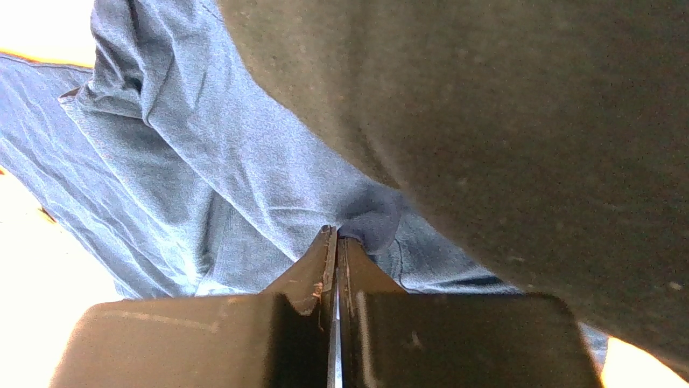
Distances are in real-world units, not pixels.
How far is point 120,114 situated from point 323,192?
0.110 metres

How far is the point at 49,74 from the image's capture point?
0.733 feet

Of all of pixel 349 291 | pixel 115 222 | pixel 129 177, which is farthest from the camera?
pixel 115 222

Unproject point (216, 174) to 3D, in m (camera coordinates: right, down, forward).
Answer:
(-0.063, -0.009, 0.176)

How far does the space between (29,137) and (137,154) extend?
0.246 meters

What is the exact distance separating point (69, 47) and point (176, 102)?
0.304 ft

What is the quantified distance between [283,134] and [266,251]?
0.302ft

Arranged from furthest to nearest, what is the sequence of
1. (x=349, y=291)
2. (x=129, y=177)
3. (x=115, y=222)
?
(x=115, y=222), (x=129, y=177), (x=349, y=291)

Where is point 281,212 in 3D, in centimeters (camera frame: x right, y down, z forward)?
(-2.9, 0.9, 17.1)

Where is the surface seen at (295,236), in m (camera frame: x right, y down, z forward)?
(-0.023, 0.022, 0.175)

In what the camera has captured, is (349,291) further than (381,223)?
No

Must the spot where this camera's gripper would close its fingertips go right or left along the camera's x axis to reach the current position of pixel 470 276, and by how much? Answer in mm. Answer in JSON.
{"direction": "right", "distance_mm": 53}

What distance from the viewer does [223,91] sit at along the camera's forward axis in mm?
151

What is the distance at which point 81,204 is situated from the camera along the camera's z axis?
384 mm

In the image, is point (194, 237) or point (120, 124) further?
point (194, 237)

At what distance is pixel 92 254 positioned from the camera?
0.508 metres

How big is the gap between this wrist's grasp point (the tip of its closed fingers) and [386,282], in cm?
6.5

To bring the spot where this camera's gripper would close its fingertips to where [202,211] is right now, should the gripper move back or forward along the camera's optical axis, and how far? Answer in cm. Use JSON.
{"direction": "forward", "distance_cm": 6.0}

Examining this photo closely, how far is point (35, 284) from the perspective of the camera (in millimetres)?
704

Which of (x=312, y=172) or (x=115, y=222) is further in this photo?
(x=115, y=222)

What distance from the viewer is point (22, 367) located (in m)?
0.701

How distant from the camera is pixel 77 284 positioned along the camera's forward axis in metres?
0.772

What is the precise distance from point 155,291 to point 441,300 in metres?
0.513

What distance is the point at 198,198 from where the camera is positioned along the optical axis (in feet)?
0.666

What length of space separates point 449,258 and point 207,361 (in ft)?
0.413

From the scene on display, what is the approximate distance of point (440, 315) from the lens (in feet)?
0.106

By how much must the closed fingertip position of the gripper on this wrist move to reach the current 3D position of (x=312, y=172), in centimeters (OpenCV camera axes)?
(-1.2, -2.6, 0.4)
